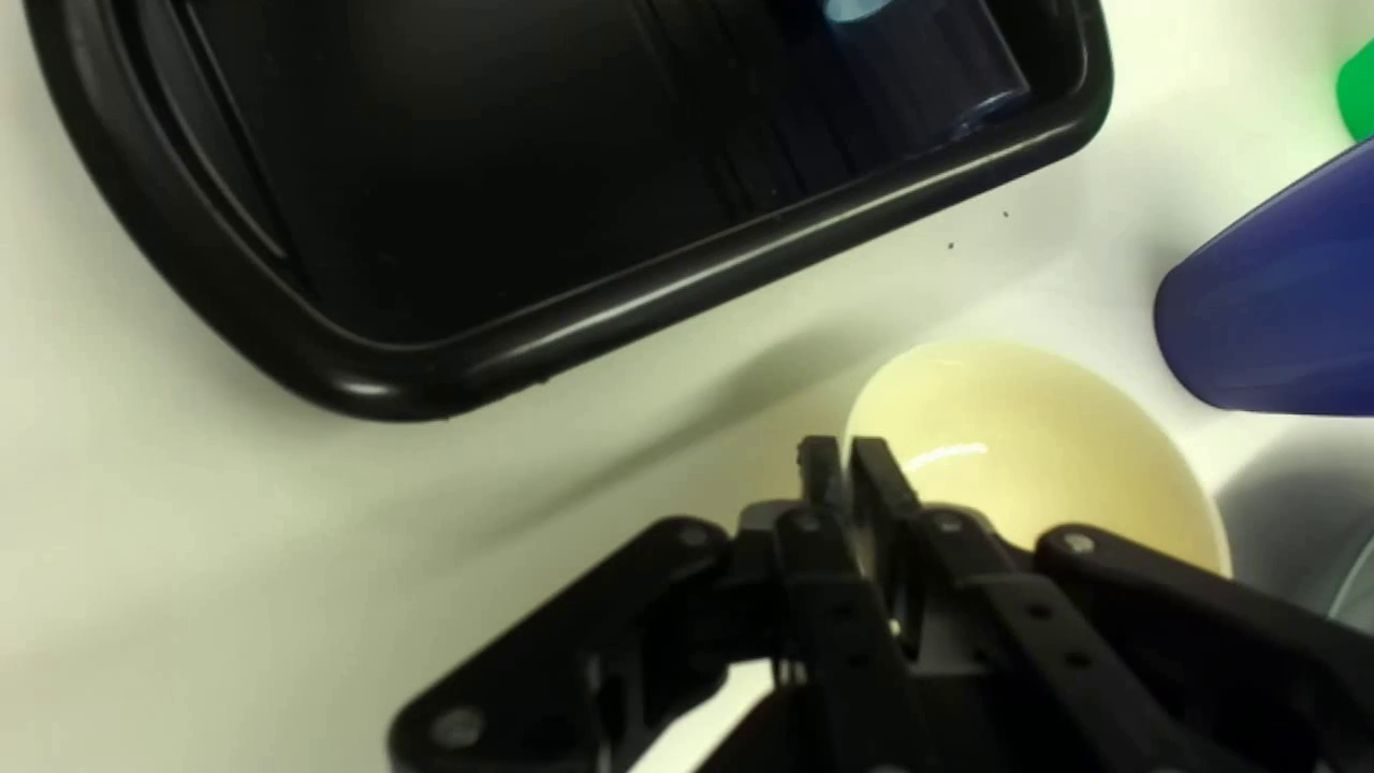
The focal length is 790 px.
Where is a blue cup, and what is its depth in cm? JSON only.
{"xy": [1277, 306], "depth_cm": 20.3}
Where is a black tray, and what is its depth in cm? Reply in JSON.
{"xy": [644, 307], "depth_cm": 16.7}
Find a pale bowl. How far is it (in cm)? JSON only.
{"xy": [1031, 440], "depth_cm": 18.8}
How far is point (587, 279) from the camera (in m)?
0.191
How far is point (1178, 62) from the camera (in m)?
0.273
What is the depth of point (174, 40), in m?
0.170
